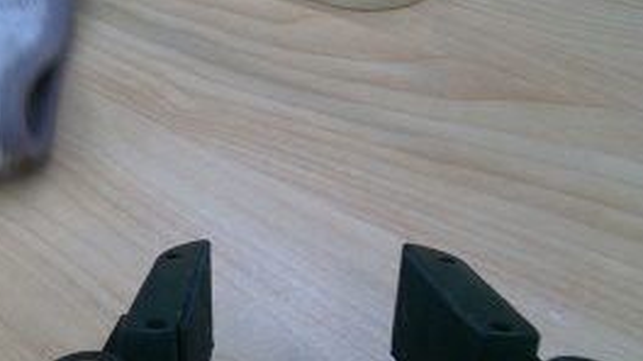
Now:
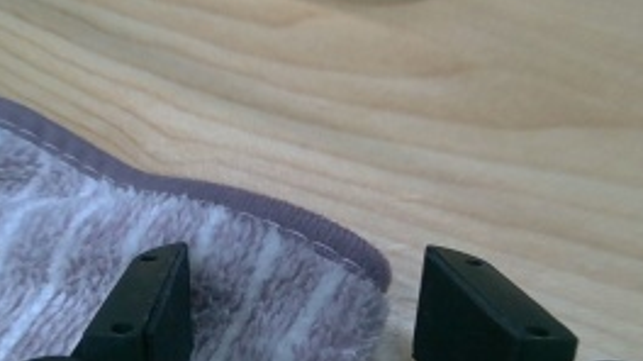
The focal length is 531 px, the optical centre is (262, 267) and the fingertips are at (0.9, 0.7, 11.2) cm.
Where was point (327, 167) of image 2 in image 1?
[310, 118]
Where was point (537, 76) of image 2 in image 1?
[480, 65]
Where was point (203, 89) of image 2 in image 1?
[217, 63]
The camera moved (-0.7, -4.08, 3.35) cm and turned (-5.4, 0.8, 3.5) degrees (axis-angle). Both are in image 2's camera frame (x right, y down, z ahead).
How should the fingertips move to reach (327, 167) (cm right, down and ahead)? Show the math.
In image 1: (310, 118)
Lens distortion: small
Without the rotation = (310, 118) rotated by (5.4, -0.8, -3.5) degrees = (293, 60)
Disparity in y = 60 - 167 = -107 px
Pixels from centre = 60 - 267 = -207 px
Depth = (focal length * move down - pixels from centre * move ahead) / disparity = (531 * (-4.08) - (-207) * 3.35) / (-107) = (-2166.48 - (-693.45)) / (-107) = -1473.03 / (-107) = 13.8 cm
Right of the camera = (x - centre x) * depth / focal length = (327 - 262) * 13.8 / 531 = 1.7 cm
Down from the camera = (y - centre y) * depth / focal length = (167 - 267) * 13.8 / 531 = -2.6 cm
From the fingertips = (right, down, depth) - fingertips = (1.7, -2.6, 13.8) - (0.9, 0.7, 11.2) = (0.8, -3.3, 2.6) cm
Between the fingers? no
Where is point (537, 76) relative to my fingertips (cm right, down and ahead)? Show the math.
In image 1: (480, 65)
Lens distortion: small
Without the rotation = (480, 65) rotated by (5.4, -0.8, -3.5) degrees = (466, -7)
Disparity in y = -7 - 76 = -83 px
Pixels from centre = -7 - 267 = -274 px
Depth = (focal length * move down - pixels from centre * move ahead) / disparity = (531 * (-4.08) - (-274) * 3.35) / (-83) = (-2166.48 - (-917.9)) / (-83) = -1248.58 / (-83) = 15.0 cm
Right of the camera = (x - centre x) * depth / focal length = (537 - 262) * 15.0 / 531 = 7.8 cm
Down from the camera = (y - centre y) * depth / focal length = (76 - 267) * 15.0 / 531 = -5.4 cm
From the fingertips = (right, down, depth) - fingertips = (7.8, -5.4, 15.0) - (0.9, 0.7, 11.2) = (6.9, -6.1, 3.8) cm
Between the fingers? no
